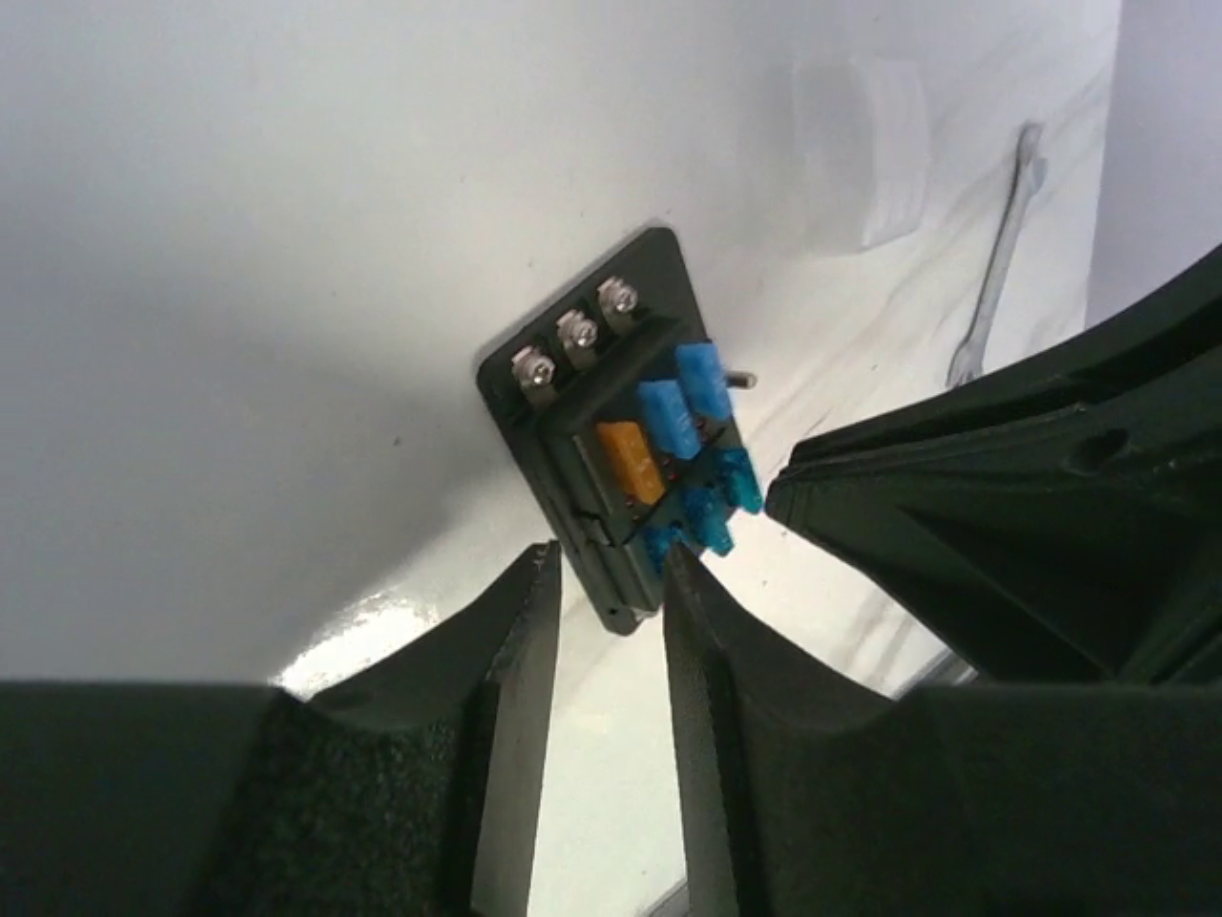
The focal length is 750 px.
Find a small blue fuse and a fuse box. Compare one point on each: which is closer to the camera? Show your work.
Small blue fuse: at (739, 486), depth ≈ 18.9 cm
Fuse box: at (604, 392), depth ≈ 16.1 cm
Comparison: 16.1 < 18.9
Closer: fuse box
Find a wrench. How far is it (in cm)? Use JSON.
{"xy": [1033, 167], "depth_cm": 39.9}
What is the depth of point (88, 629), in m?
0.113
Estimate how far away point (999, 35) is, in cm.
35.2
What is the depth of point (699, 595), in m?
0.111
